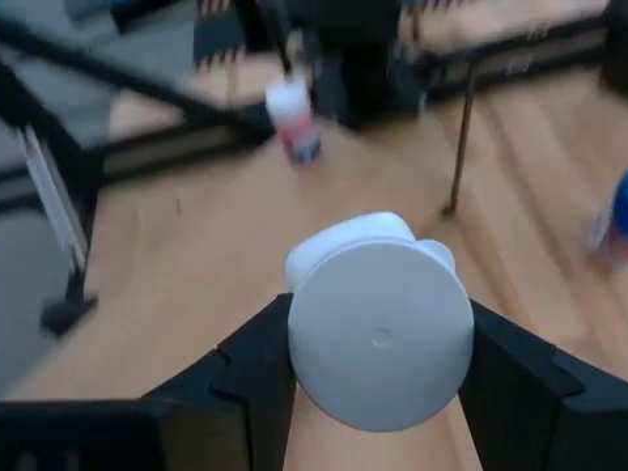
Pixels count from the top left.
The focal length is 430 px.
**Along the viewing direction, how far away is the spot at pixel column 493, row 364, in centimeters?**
It's roughly 7.7cm from the lens.

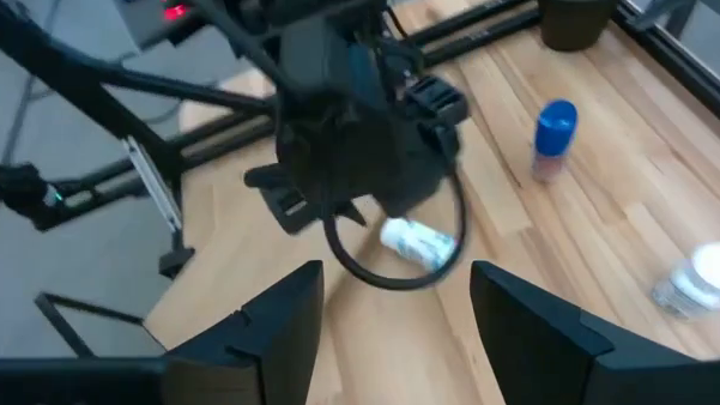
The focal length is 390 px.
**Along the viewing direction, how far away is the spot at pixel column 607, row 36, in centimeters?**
It's roughly 56.1cm from the lens.

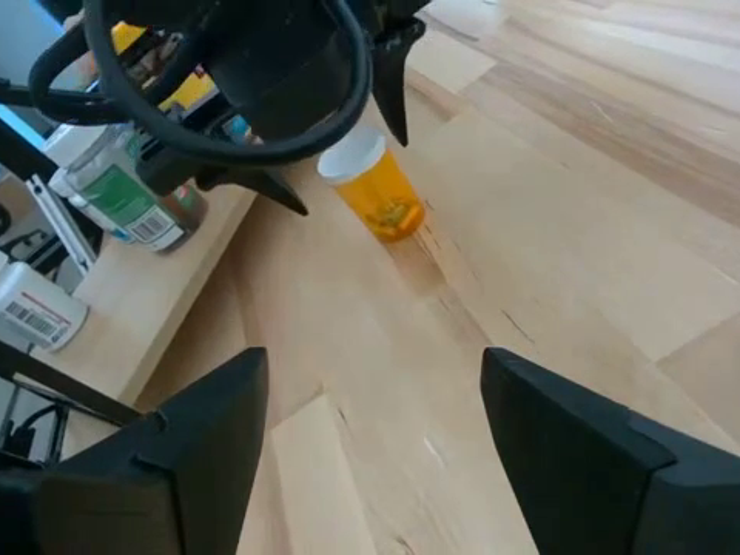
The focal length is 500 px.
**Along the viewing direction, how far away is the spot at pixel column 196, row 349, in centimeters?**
It's roughly 37.9cm from the lens.

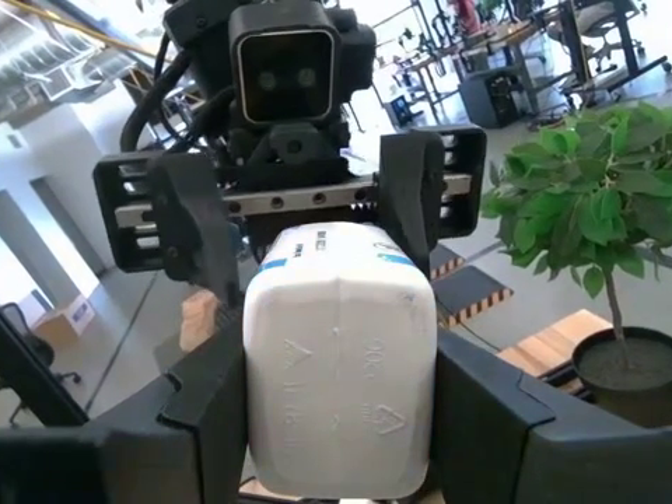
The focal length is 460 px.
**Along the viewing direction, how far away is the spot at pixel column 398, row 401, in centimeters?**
It's roughly 8.4cm from the lens.

